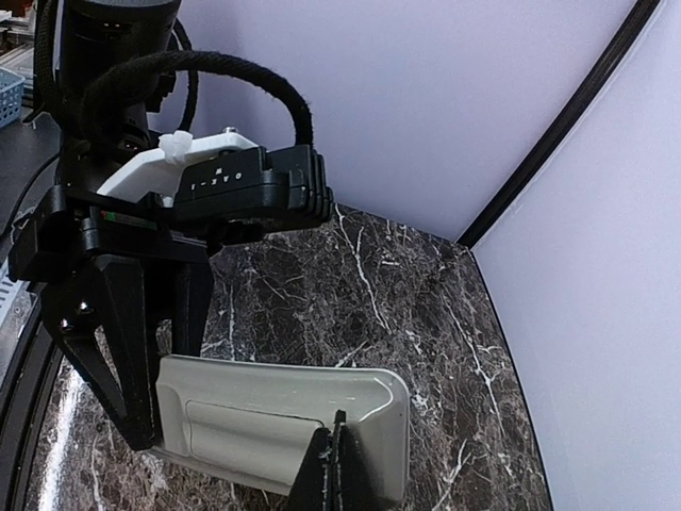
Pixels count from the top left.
What's the distance from my viewpoint to point column 281, row 487?
A) 1.5 inches B) 0.9 inches C) 2.5 inches D) 4.2 inches
D)
what is distance of point column 204, row 45 to the camera
A) 9.9 inches B) 87.9 inches C) 42.4 inches D) 20.5 inches
D)
Estimate, in the real 3D scene, the distance from point column 189, row 338 to point column 455, row 184.
A) 13.6 inches B) 130.6 inches C) 61.4 inches D) 28.9 inches
D)
Report the point-to-point distance between point column 281, row 487 and point column 253, row 424.
A) 0.1 inches B) 0.5 inches C) 0.2 inches D) 1.0 inches
D)
In terms of depth, which comes first from the camera: point column 253, row 424 or point column 548, row 174?
A) point column 548, row 174 B) point column 253, row 424
B)
